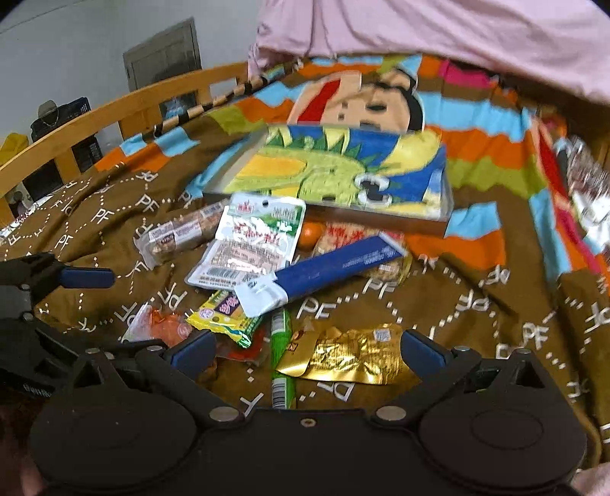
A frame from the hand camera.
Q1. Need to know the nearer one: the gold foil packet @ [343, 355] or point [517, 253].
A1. The gold foil packet @ [343, 355] is nearer the lens.

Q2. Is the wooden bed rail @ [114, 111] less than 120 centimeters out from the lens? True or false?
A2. True.

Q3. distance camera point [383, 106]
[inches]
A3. Depth: 21.2 inches.

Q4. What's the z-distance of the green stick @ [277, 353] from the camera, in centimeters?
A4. I'd estimate 22.9 centimeters.

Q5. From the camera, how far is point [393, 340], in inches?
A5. That's 9.1 inches.

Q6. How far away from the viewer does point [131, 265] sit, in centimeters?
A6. Around 31.4 centimeters.

